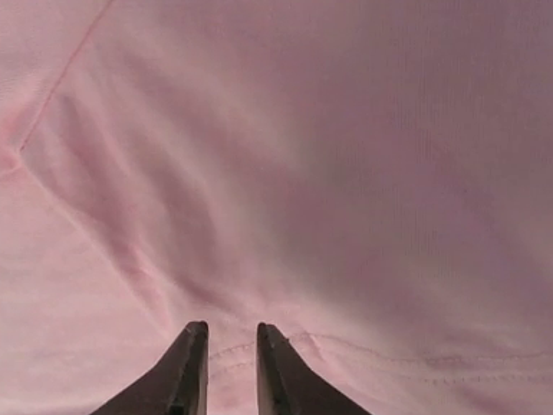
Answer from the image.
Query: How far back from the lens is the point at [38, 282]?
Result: ~7.1 inches
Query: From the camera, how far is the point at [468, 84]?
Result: ~4.9 inches
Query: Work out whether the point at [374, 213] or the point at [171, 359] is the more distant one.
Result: the point at [374, 213]
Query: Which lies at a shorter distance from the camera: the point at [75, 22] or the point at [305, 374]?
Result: the point at [305, 374]
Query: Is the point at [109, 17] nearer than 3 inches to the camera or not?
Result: no
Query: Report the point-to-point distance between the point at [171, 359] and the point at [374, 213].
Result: ~2.5 inches
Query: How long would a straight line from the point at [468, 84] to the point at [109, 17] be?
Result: ~3.3 inches
